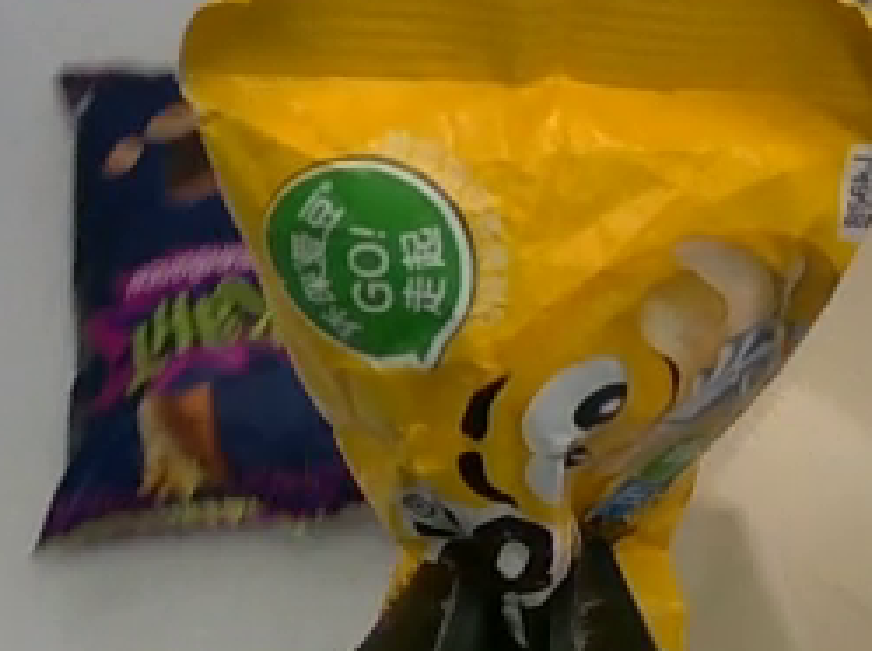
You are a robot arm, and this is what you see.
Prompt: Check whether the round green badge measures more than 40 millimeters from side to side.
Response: No

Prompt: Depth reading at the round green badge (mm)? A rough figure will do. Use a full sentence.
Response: The range from the camera to the round green badge is 107 millimeters.

